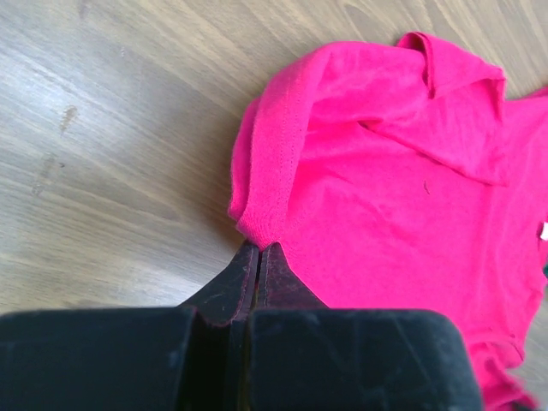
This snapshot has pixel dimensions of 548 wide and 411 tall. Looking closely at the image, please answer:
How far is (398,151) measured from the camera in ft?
1.028

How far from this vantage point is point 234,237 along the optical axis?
9.64 inches

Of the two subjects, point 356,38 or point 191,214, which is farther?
point 356,38

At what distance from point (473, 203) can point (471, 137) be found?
0.081 m

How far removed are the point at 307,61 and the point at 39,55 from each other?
149 mm

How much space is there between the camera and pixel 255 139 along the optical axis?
18.3cm

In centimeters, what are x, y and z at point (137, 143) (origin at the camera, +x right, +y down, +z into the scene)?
(-8.4, -4.1, 20.2)

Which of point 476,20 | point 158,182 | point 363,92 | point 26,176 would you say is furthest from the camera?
point 476,20

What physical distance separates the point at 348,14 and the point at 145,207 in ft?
0.726

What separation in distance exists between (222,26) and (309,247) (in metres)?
0.173

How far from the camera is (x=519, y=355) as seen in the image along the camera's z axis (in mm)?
495

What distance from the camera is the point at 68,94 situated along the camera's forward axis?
0.181 m

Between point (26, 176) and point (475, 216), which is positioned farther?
point (475, 216)

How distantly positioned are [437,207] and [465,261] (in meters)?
0.096

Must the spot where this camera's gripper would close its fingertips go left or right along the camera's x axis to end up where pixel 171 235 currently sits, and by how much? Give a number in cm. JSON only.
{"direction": "left", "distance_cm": 6.3}

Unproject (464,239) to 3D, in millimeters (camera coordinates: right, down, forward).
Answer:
(226, 35, 400)

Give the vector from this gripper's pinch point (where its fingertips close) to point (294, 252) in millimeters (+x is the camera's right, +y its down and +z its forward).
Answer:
(20, 17, 116)

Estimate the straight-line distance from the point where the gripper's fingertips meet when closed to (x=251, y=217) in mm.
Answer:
19

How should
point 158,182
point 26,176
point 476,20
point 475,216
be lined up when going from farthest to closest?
point 475,216 → point 476,20 → point 158,182 → point 26,176

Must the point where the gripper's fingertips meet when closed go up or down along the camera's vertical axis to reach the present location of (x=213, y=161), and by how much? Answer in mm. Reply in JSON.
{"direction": "up", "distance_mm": 50}

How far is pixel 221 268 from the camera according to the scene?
0.243 metres

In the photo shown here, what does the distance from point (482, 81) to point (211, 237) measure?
0.333 meters

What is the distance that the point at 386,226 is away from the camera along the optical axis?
323 mm

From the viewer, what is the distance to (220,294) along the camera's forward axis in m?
0.086

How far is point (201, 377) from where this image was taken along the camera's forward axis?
0.046m

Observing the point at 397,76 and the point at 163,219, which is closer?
the point at 163,219

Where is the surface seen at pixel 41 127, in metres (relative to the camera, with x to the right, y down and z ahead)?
(-0.125, -0.044, 0.177)
